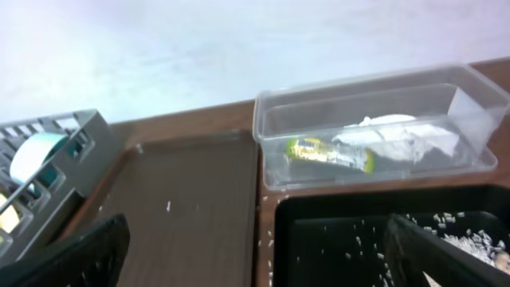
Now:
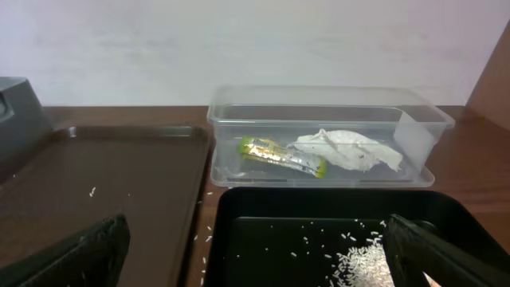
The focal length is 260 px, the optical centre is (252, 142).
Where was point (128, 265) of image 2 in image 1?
[210, 271]
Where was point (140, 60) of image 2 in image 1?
[182, 70]
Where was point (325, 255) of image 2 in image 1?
[378, 254]
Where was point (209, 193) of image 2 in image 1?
[264, 197]
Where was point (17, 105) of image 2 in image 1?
[95, 135]
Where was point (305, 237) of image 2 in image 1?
[358, 237]
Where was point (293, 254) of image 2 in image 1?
[347, 255]
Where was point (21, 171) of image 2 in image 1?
[112, 192]
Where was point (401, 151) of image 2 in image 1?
[456, 131]
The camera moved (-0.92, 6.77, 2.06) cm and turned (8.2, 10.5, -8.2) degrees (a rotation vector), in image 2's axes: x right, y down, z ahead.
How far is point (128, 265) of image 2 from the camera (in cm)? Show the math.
Same point in image 1: (210, 271)
Lens distortion: small
Without the rotation = (210, 271) rotated by (-8.2, -10.5, 8.2) degrees = (129, 318)
Parallax in y = 318 - 265 = 53 px
Pixels from centre = 318 - 142 = 176 px
Depth = (focal length · move down - pixels from centre · move ahead) / parallax = (260 · 6.77 - 176 · 2.06) / 53 = (1760.2 - 362.56) / 53 = 1397.64 / 53 = 26.4 cm
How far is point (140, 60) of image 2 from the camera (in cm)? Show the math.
Same point in image 1: (182, 70)
Lens distortion: small
Without the rotation = (182, 70) rotated by (-8.2, -10.5, 8.2) degrees = (140, 93)
Parallax in y = 93 - 60 = 33 px
Pixels from centre = 93 - 142 = -49 px
Depth = (focal length · move down - pixels from centre · move ahead) / parallax = (260 · 6.77 - (-49) · 2.06) / 33 = (1760.2 - (-100.94)) / 33 = 1861.14 / 33 = 56.4 cm
